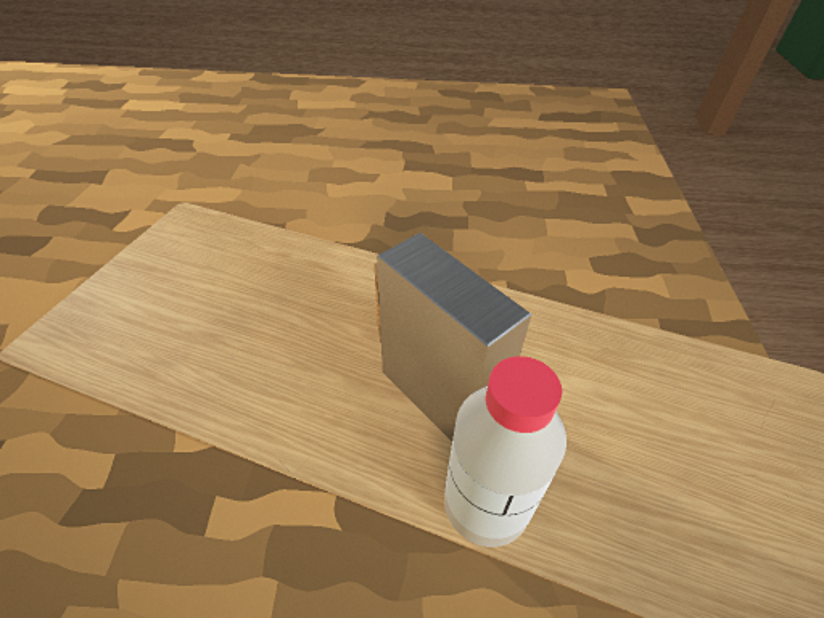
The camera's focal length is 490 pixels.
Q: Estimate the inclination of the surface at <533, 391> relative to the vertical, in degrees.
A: 90 deg
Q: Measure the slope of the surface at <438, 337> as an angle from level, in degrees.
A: 90 deg
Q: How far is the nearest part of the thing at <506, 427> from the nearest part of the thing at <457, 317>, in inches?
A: 0.2 in
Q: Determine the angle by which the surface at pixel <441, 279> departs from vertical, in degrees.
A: 90 deg
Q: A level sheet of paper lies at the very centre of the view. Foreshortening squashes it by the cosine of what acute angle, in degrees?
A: 43 deg
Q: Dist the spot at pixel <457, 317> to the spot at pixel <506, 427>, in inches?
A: 2.4 in
